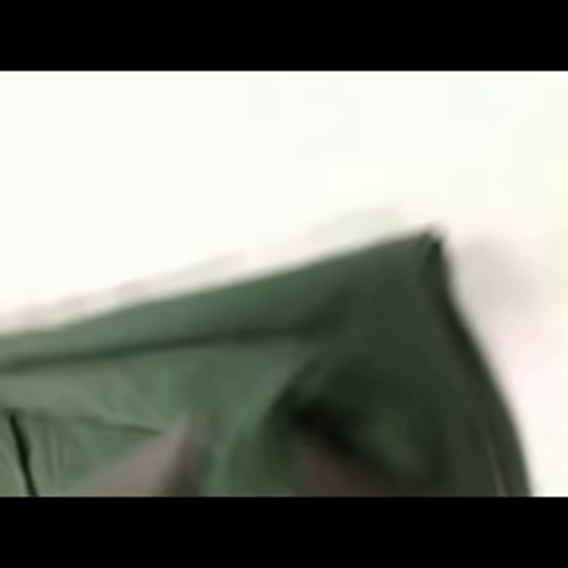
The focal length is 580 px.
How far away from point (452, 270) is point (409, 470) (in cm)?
7.6

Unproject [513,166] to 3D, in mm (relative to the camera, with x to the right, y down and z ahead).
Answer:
(73, -41, 160)

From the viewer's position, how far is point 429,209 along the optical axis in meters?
0.18

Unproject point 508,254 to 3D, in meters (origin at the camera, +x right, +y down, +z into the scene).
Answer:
(0.076, -0.018, 0.169)

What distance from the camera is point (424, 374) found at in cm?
19.9

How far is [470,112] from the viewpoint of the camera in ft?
0.54

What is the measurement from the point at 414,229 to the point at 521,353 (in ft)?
0.16

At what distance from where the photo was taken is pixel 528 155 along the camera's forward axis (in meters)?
0.16

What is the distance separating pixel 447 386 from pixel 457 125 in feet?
0.28

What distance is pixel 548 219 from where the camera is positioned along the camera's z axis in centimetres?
15.7

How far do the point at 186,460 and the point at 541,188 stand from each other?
12.4 centimetres

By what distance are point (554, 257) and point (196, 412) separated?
0.547ft

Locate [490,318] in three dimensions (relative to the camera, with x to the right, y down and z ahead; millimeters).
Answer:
(76, 1, 180)

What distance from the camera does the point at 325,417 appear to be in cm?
23.1

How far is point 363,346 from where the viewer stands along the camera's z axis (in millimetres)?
208

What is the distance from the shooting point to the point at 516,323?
173 mm

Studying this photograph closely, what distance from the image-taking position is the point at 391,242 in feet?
0.64

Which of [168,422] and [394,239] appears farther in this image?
[168,422]

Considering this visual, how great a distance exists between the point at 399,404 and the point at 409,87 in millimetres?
106

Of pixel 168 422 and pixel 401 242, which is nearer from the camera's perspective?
pixel 401 242

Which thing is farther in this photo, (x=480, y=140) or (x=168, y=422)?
(x=168, y=422)
